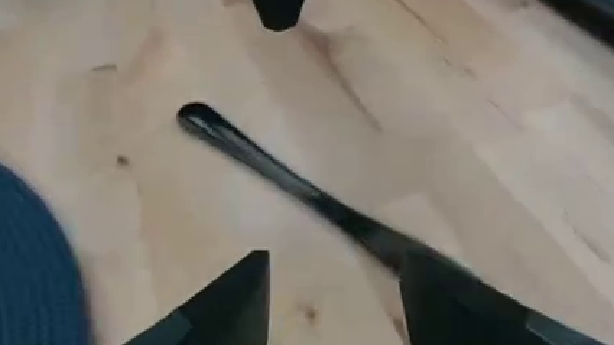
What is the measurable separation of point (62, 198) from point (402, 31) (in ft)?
0.815

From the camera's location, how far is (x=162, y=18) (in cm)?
35.6

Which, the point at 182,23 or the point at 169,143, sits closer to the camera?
the point at 169,143

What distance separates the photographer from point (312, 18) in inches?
13.96

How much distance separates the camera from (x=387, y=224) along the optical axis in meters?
0.220

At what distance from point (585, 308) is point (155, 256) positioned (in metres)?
0.183

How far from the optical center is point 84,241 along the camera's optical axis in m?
0.212

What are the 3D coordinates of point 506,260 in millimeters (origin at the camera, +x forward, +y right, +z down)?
(207, 87, 39)

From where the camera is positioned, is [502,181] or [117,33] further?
[117,33]

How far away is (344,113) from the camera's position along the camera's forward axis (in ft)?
0.907

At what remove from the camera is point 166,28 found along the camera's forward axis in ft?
1.135

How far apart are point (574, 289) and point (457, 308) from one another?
15.0 cm

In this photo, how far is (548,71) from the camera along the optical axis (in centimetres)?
30.6

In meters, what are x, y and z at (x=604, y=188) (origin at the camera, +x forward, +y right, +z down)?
(0.236, 0.148, 0.008)

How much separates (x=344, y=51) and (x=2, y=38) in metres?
0.251

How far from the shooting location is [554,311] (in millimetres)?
190

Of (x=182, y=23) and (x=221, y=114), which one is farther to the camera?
(x=182, y=23)

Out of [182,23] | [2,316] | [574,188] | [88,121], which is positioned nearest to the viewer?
[2,316]

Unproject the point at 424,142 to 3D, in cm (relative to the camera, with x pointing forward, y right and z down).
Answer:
(26.0, 6.4, -1.6)

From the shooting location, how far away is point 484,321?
0.230ft

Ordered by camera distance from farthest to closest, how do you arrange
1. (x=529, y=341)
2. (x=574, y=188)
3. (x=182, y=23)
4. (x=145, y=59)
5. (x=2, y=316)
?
(x=182, y=23)
(x=145, y=59)
(x=574, y=188)
(x=2, y=316)
(x=529, y=341)

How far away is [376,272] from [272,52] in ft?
0.594

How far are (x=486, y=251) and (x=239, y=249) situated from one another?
0.111 meters
